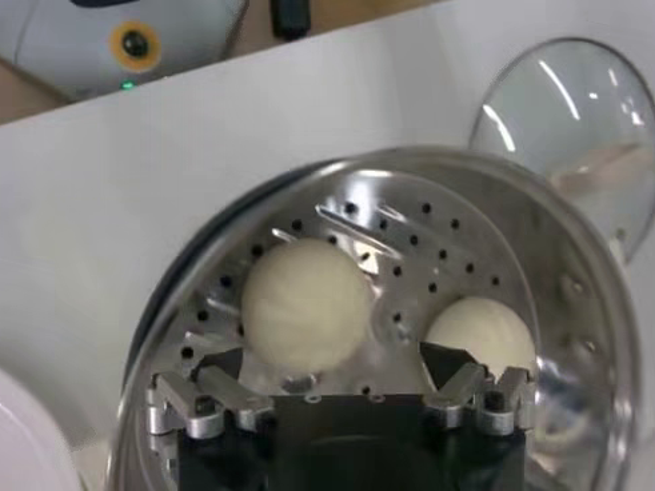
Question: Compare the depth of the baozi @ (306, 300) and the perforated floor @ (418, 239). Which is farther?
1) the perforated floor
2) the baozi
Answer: 1

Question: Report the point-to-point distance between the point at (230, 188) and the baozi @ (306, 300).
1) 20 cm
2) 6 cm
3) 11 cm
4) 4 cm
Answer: 1

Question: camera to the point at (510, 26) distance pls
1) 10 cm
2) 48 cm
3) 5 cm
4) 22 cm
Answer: 2

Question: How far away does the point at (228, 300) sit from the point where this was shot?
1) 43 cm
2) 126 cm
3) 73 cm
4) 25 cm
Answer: 4

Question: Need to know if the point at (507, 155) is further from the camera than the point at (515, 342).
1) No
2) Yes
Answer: 2

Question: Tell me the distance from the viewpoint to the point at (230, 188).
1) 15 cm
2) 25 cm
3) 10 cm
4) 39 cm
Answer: 4

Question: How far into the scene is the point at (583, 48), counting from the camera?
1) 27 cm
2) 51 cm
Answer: 2

